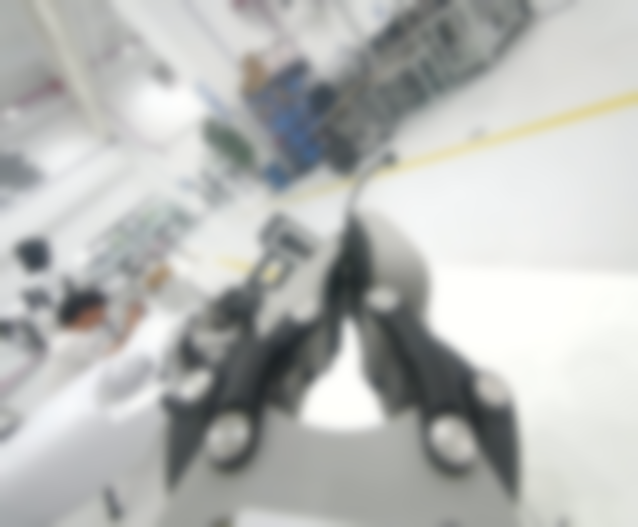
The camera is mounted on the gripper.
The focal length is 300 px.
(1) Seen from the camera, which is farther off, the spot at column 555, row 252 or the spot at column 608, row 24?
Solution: The more distant is the spot at column 608, row 24.
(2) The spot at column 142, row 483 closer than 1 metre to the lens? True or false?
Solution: False
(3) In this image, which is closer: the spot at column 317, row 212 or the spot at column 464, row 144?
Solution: That's the spot at column 464, row 144.
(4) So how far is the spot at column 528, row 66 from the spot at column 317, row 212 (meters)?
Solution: Somewhere around 2.57 metres.
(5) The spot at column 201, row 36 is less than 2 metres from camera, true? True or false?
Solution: False
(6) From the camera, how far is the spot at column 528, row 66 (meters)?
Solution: About 2.35 metres from the camera.
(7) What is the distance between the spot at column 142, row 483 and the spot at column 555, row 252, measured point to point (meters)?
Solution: Around 2.69 metres.
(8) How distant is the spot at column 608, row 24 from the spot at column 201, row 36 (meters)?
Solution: About 5.16 metres apart.
